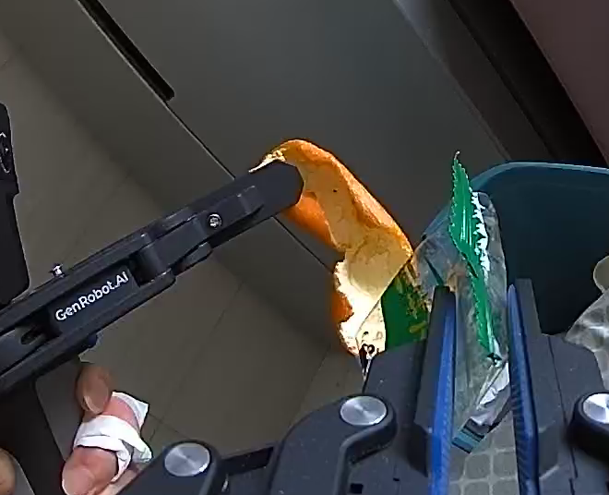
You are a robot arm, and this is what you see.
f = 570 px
Prompt: Need the farther of the spot at pixel [420, 169] and the green wrapper at [473, 255] from the camera.
1. the green wrapper at [473, 255]
2. the spot at pixel [420, 169]
Response: 2

Prompt: Need the farther of the spot at pixel [516, 50] and the spot at pixel [391, 388] from the camera.
1. the spot at pixel [516, 50]
2. the spot at pixel [391, 388]
Response: 1

Prompt: Need the farther of the spot at pixel [57, 114] and the spot at pixel [541, 64] from the camera.
1. the spot at pixel [541, 64]
2. the spot at pixel [57, 114]
Response: 2

Prompt: Need the farther of the spot at pixel [75, 157] and the spot at pixel [34, 438] from the camera.
1. the spot at pixel [34, 438]
2. the spot at pixel [75, 157]
Response: 2

Prompt: Any idea how far the spot at pixel [516, 50] is from the spot at pixel [34, 438]?
1. 29.7 cm
2. 58.7 cm
Response: 2

